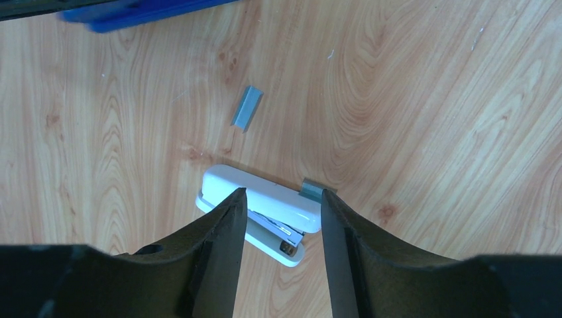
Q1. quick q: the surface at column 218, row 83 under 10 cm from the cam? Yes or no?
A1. No.

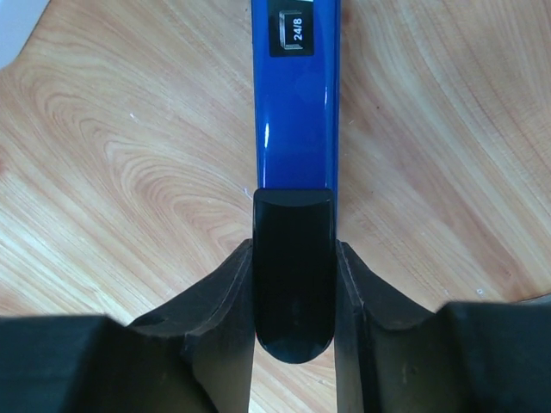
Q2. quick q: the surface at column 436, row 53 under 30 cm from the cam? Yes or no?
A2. Yes.

